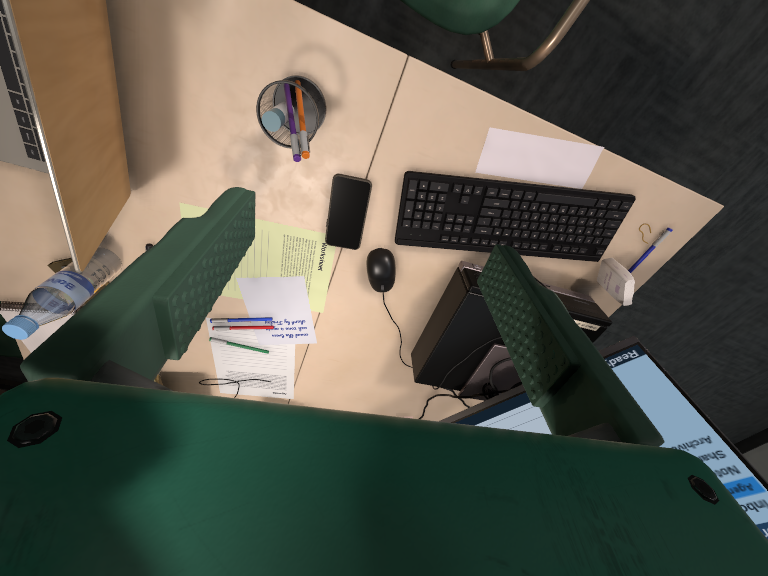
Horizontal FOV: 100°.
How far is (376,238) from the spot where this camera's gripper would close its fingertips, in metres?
0.520

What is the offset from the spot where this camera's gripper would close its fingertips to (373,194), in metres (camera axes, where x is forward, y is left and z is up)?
(0.459, 0.017, 0.153)

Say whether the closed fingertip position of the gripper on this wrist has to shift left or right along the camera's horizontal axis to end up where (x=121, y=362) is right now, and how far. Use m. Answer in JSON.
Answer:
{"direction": "left", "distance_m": 0.051}

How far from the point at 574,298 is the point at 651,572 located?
0.777 m

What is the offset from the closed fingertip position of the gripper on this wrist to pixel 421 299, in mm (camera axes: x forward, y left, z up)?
(612, -90, -48)

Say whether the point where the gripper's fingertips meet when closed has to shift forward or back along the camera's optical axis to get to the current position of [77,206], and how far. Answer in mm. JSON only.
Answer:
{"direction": "forward", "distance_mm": 246}

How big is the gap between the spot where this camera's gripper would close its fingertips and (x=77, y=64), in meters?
0.472

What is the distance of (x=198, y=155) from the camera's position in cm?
55.5

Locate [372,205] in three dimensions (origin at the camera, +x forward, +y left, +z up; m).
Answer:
(0.617, 0.022, 0.157)

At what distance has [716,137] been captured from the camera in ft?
4.149

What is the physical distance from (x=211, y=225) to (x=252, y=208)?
31 mm

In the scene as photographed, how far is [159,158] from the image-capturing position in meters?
0.556

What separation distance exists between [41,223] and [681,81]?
1.890 metres

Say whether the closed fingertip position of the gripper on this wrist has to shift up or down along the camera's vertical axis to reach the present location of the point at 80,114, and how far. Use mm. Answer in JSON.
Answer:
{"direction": "up", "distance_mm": 184}

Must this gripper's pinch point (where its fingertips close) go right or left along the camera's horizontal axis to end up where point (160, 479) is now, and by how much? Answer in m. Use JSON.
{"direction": "left", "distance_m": 0.022}

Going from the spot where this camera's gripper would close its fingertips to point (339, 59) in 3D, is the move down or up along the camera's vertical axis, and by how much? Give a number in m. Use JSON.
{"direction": "up", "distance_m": 0.318}

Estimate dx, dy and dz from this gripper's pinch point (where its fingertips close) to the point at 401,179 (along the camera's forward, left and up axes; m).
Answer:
(0.444, -0.035, 0.176)

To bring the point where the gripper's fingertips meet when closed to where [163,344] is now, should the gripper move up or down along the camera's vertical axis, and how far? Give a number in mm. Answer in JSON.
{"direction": "down", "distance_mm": 35}

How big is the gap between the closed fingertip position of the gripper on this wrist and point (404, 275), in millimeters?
572

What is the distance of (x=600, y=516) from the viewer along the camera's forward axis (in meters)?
0.045
